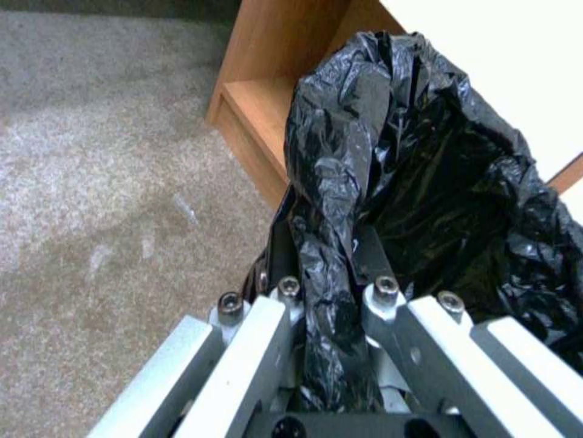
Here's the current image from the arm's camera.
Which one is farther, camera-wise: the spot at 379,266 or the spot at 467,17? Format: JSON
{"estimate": "spot at 467,17"}
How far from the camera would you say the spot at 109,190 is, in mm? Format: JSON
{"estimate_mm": 369}
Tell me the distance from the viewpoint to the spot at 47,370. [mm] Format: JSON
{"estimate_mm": 262}
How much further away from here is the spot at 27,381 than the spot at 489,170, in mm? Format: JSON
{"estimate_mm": 84}
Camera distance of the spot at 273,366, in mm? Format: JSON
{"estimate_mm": 83}
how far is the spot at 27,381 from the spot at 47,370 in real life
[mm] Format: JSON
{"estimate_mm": 14}
